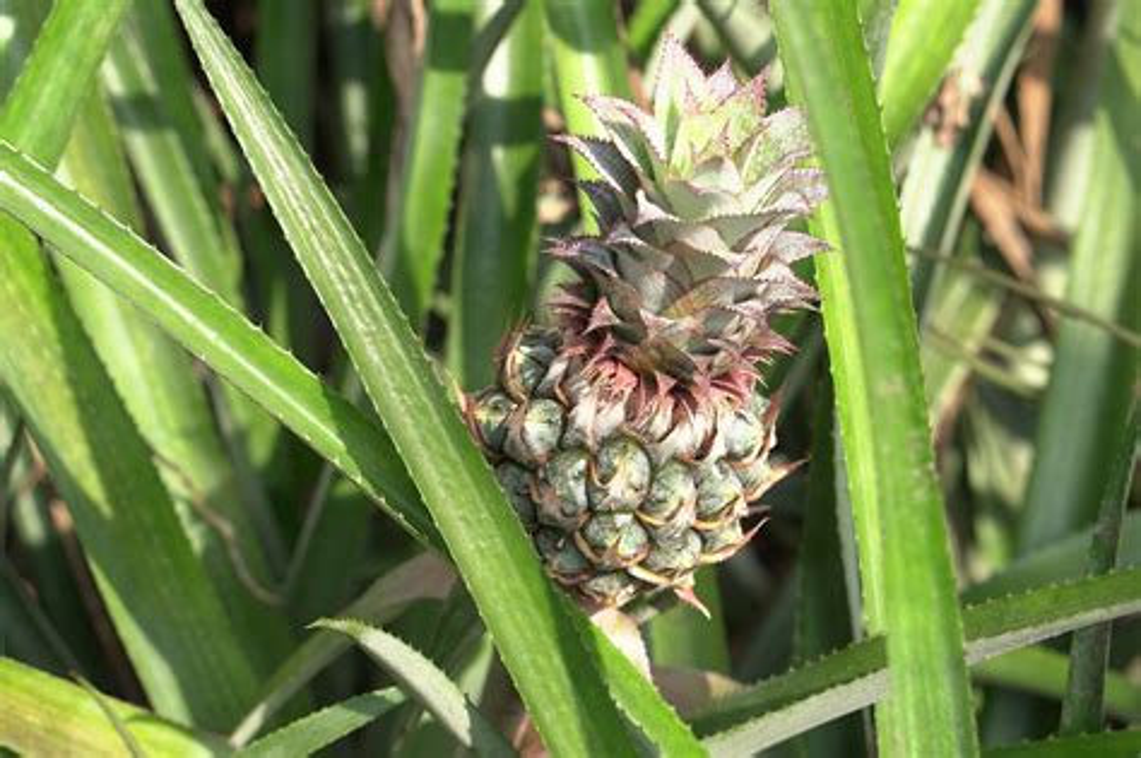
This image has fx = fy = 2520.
Q1. will need to grip the young pineapple fruit, how wide is it
A1. roughly 8.8 cm

Q2. 4 cm of clearance, enough for the pineapple crown? Yes or no?
A2. no

Q3. Estimate how far the pineapple crown at (689, 232) lies from the young pineapple fruit at (660, 342) in the physical scene.
A3. Close to 3.9 cm.

